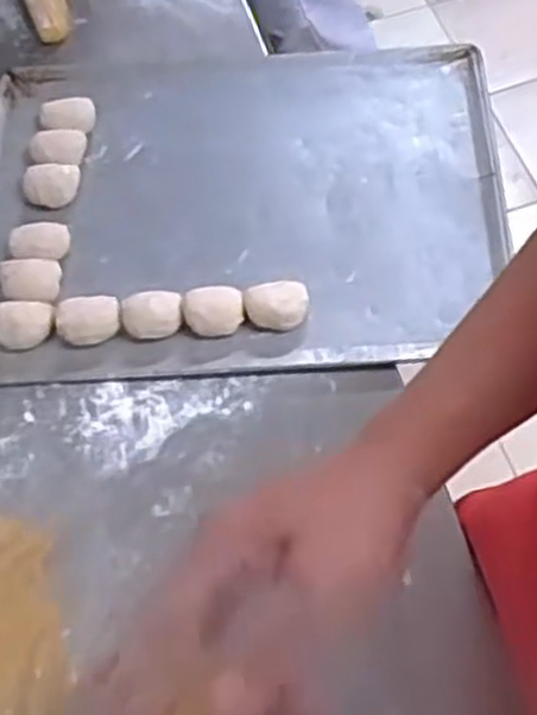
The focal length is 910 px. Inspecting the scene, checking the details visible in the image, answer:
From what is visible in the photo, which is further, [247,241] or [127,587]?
[247,241]

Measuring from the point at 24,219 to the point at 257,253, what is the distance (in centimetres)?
20.8

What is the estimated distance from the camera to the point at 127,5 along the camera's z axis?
36.09 inches

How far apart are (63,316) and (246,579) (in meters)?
0.394

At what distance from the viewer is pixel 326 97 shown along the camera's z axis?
82.9 centimetres

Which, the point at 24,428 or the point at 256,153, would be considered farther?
the point at 256,153

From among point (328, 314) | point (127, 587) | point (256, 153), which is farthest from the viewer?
point (256, 153)

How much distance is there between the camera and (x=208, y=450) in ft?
2.278

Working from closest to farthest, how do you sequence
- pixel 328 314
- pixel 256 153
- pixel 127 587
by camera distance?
pixel 127 587
pixel 328 314
pixel 256 153

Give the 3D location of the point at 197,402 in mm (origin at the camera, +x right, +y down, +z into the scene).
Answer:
(-54, 33, 713)

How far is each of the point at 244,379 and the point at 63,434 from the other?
0.467 feet

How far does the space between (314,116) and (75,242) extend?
0.245 metres

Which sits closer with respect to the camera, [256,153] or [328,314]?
[328,314]

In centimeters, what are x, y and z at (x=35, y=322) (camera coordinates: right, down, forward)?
(-18.6, -3.0, 74.2)

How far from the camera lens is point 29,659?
24.16 inches

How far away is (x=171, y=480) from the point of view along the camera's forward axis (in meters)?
0.685

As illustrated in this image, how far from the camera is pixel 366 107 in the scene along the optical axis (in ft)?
2.681

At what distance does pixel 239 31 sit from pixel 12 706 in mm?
624

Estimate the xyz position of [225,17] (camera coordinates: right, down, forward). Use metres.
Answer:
(-0.045, -0.347, 0.897)

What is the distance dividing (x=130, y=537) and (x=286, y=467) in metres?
0.122

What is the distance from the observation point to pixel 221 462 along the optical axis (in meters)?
0.691

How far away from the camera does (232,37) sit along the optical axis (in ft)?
2.906

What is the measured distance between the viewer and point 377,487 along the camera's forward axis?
0.404 meters
